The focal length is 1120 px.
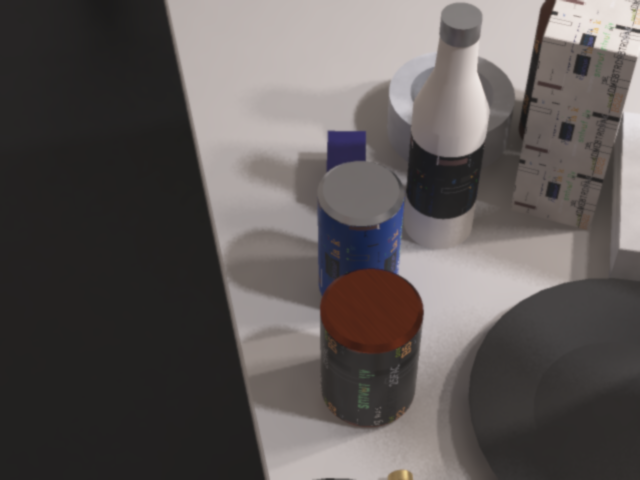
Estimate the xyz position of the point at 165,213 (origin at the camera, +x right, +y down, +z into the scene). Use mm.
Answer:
(-247, -42, 1797)

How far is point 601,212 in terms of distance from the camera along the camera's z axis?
3.257ft

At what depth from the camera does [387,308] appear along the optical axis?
0.793 meters

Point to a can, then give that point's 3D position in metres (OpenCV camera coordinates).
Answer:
(358, 220), at (0.028, -0.014, 0.830)

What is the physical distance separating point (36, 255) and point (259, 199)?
0.836 meters

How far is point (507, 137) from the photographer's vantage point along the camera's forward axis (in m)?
1.034

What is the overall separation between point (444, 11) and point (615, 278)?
27.1 centimetres

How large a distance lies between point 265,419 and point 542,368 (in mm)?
221

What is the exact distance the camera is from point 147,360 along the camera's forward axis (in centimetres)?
162.0

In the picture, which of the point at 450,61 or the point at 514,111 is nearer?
the point at 450,61

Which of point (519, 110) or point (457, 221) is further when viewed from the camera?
point (519, 110)

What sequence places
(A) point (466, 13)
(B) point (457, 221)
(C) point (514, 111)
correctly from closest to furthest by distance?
(A) point (466, 13) < (B) point (457, 221) < (C) point (514, 111)

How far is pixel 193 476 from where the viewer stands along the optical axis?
1503 millimetres

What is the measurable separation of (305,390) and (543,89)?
0.985 feet

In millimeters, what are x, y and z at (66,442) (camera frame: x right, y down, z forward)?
(-347, 277, 1537)

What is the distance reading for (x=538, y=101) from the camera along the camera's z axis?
889mm

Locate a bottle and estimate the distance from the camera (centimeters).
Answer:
(448,136), 86.1 centimeters

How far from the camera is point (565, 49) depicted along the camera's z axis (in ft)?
2.762

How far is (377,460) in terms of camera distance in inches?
33.07
